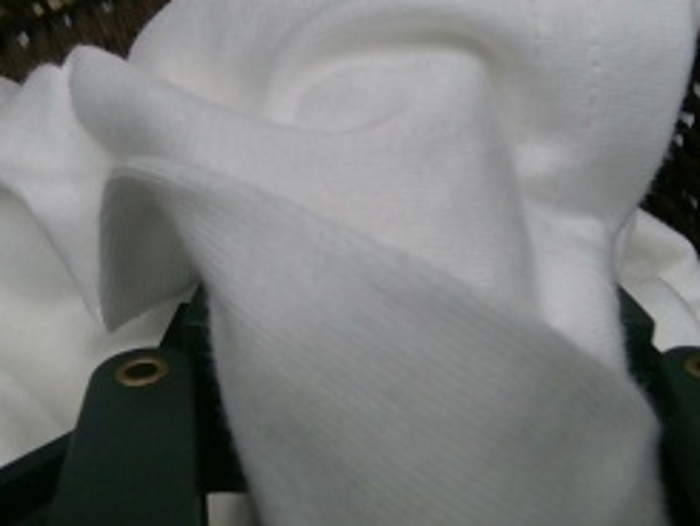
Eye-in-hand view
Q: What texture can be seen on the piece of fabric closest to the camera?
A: It has fine, narrow ribbed lines running across it.
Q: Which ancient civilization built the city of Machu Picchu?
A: The Inca
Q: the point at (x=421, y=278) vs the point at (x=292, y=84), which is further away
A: The point at (x=292, y=84)
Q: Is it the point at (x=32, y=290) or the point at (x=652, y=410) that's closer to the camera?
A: The point at (x=652, y=410)
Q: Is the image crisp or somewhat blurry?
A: The image is somewhat blurry, with soft detail throughout.
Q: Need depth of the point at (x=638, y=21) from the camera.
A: Approx. 83 mm
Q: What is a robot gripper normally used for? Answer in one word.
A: Grasping
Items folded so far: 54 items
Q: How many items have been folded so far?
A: 54 items
